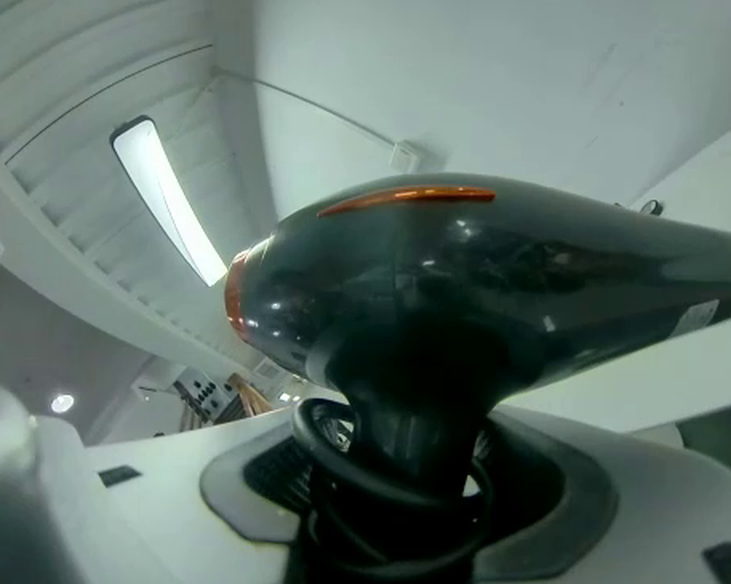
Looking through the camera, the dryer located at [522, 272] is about 6cm away.
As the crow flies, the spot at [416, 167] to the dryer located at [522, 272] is 76cm.
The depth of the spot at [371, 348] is 7cm.
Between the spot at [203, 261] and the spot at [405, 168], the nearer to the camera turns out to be the spot at [405, 168].
